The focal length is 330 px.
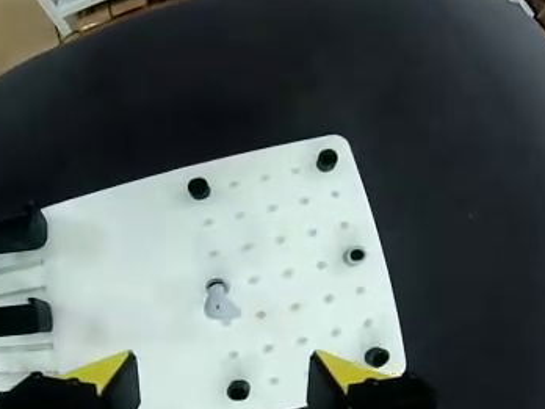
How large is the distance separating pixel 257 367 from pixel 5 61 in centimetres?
197.9

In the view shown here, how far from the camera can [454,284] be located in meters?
0.190

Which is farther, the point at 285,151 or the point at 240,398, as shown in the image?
the point at 285,151

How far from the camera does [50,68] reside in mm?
249

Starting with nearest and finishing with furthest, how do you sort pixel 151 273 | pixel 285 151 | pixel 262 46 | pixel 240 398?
pixel 240 398 < pixel 151 273 < pixel 285 151 < pixel 262 46

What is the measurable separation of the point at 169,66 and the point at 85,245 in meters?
0.151

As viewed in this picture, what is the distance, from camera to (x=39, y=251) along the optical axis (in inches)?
7.37

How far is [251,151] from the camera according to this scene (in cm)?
21.5

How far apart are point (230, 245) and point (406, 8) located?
282 mm

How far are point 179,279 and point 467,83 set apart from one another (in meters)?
0.279

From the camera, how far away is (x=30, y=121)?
0.230 meters

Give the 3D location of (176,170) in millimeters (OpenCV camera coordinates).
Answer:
(-61, -23, 205)

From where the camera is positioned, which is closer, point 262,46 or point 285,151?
point 285,151

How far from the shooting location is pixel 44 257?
0.610 ft

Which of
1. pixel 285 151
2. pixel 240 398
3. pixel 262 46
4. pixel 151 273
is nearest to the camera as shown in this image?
pixel 240 398

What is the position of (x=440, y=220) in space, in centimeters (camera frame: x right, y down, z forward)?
(11.4, 0.8, 20.3)

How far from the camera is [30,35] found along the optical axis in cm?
128.6

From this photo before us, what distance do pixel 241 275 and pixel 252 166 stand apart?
0.218 ft

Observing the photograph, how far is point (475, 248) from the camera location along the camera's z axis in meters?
0.198

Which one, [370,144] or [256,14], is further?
[256,14]

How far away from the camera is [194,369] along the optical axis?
0.169 meters

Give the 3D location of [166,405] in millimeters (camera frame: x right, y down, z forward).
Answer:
(-60, 117, 162)

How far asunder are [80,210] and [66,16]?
1.579m
